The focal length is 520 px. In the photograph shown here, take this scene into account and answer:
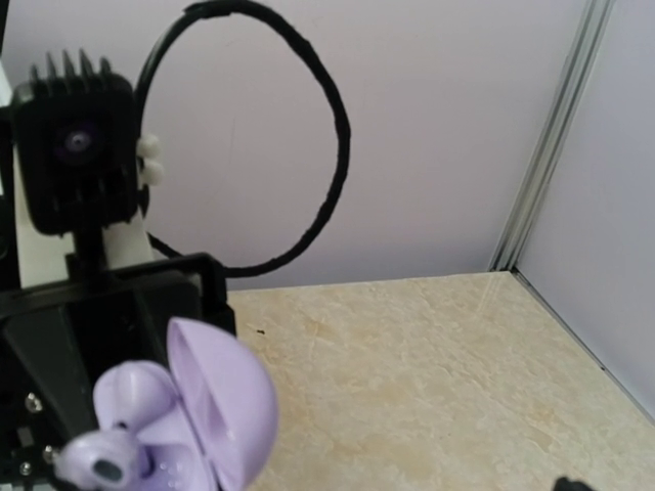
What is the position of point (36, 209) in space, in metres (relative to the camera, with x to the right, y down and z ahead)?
(-0.082, -0.011, 0.139)

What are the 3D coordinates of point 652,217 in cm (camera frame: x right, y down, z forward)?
(47.4, -4.1, 67.5)

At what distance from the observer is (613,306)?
2.449 feet

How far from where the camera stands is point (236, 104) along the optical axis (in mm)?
633

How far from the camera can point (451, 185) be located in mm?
831

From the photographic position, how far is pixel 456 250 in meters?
0.924

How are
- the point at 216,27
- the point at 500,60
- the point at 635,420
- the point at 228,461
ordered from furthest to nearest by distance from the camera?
1. the point at 500,60
2. the point at 635,420
3. the point at 216,27
4. the point at 228,461

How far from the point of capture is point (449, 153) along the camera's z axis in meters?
0.792

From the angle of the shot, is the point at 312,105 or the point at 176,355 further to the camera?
the point at 312,105

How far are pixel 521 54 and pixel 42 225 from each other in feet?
2.482

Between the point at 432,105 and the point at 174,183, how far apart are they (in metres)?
0.377

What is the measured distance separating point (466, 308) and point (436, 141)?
260mm

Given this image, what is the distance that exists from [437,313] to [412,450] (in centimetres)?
26.3

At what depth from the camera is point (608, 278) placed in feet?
2.473

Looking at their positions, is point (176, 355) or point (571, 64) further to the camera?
point (571, 64)

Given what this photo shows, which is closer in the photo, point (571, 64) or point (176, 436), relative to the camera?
point (176, 436)

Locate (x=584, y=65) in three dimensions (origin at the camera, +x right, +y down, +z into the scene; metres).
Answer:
(0.415, -0.285, 0.750)

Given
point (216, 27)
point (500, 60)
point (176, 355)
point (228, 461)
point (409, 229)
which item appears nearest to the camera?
point (228, 461)

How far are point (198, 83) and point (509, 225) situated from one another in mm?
607

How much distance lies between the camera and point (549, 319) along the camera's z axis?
80.5 centimetres

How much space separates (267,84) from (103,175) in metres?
0.518

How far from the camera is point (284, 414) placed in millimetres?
560

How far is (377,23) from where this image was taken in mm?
631
